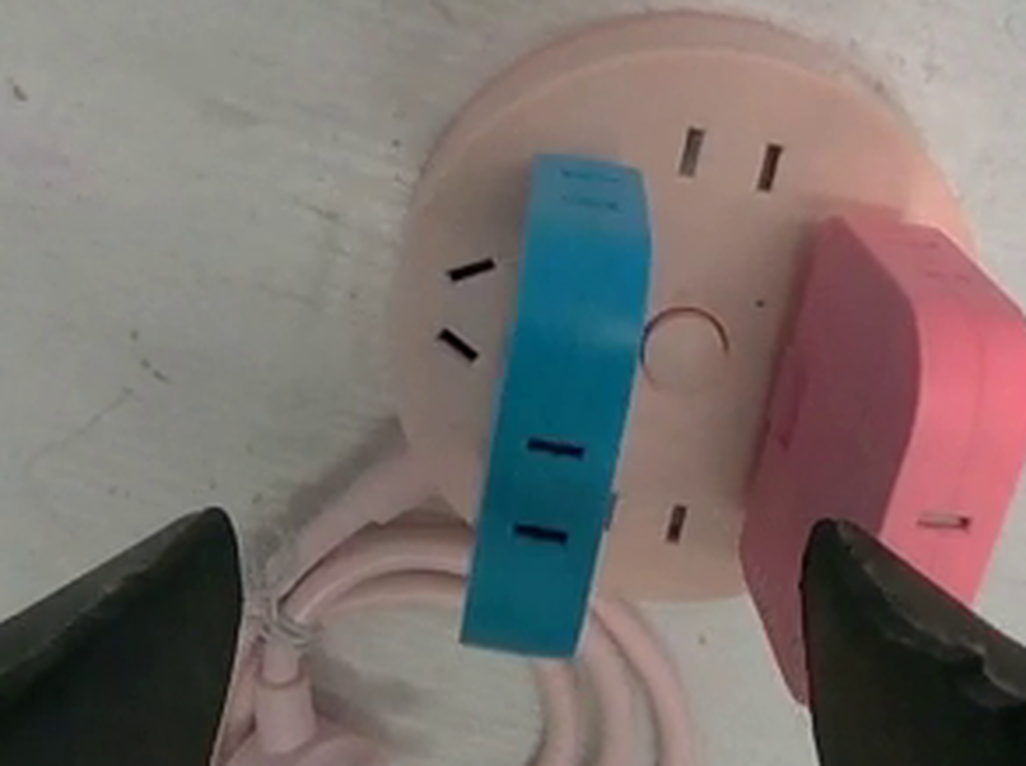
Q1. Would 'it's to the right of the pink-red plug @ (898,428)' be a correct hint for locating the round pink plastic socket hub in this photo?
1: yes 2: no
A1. 2: no

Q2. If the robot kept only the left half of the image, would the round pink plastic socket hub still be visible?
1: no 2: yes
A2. 1: no

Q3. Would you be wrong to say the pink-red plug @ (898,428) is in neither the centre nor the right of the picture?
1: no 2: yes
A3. 2: yes

